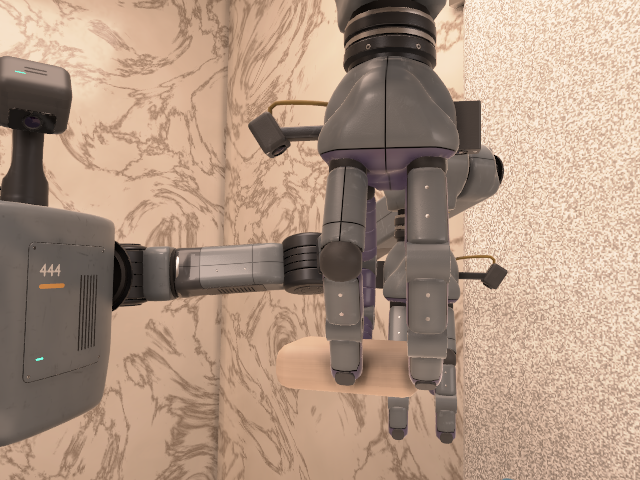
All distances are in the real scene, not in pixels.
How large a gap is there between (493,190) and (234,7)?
2023 millimetres

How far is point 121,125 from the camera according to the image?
200.4cm

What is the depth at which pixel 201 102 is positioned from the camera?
2.202m

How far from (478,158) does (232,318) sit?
1706 mm

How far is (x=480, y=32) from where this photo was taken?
3.333 feet

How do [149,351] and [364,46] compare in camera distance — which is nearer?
[364,46]

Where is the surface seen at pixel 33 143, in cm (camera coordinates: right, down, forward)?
(-40.8, -13.7, 71.3)

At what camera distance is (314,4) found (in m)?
1.712

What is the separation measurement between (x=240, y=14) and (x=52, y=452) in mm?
1907

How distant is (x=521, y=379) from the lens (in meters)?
0.907

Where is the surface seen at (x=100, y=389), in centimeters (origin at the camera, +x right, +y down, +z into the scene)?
(-34.4, 23.4, 78.6)

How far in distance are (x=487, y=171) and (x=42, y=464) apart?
192.8 cm

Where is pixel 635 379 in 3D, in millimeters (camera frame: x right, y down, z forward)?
(474, 210, 753)

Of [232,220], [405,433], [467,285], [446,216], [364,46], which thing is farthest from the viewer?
[232,220]

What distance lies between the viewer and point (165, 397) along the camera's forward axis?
6.777 feet

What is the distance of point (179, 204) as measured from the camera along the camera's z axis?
2129 millimetres

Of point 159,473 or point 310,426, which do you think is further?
point 159,473

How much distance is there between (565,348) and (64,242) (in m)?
0.801

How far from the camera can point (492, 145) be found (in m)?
0.980

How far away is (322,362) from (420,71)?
183 mm

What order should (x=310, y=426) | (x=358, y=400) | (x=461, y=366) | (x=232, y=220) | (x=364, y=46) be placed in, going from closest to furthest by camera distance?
(x=364, y=46) → (x=461, y=366) → (x=358, y=400) → (x=310, y=426) → (x=232, y=220)

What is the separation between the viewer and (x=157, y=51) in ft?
6.885

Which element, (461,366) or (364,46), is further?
(461,366)
